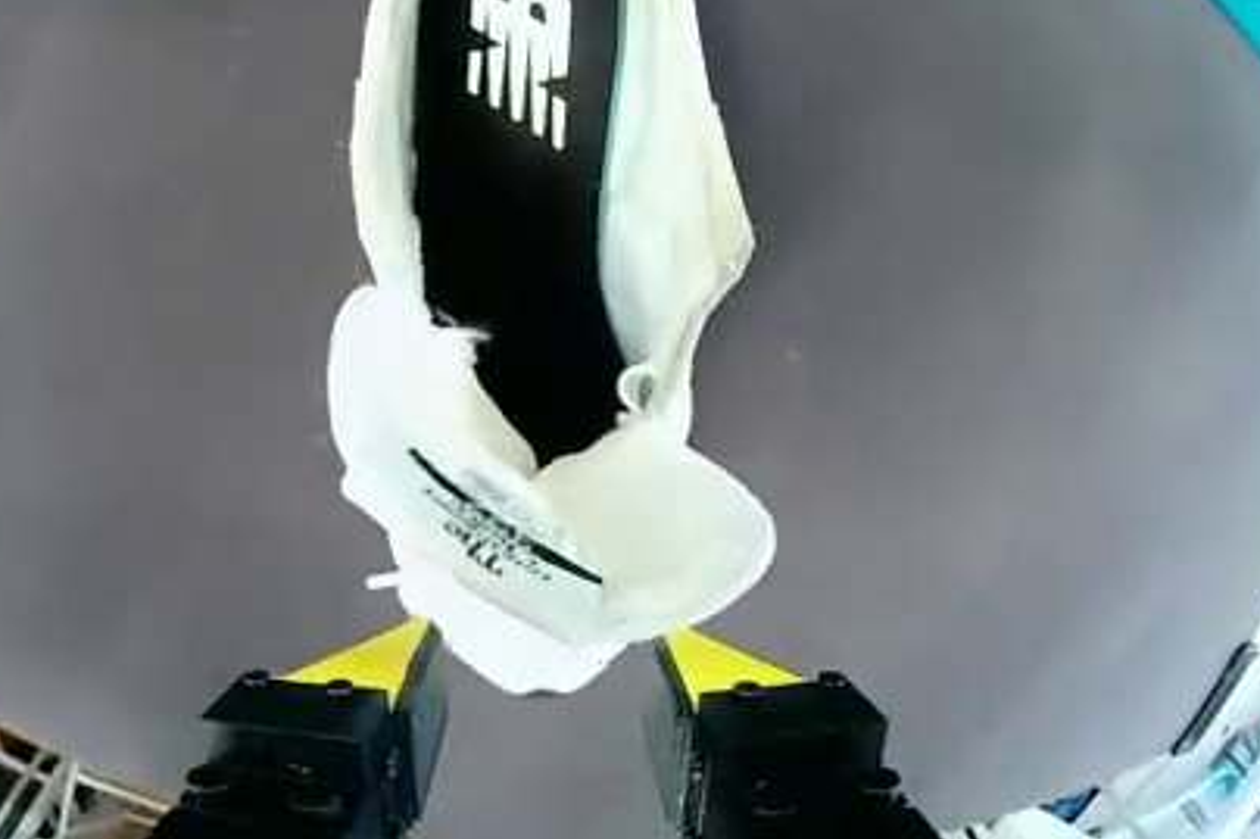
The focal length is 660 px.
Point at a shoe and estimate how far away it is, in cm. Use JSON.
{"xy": [553, 226], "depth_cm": 19.3}
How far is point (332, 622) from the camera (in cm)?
27.4
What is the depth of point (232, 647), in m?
0.278
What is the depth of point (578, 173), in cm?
18.7
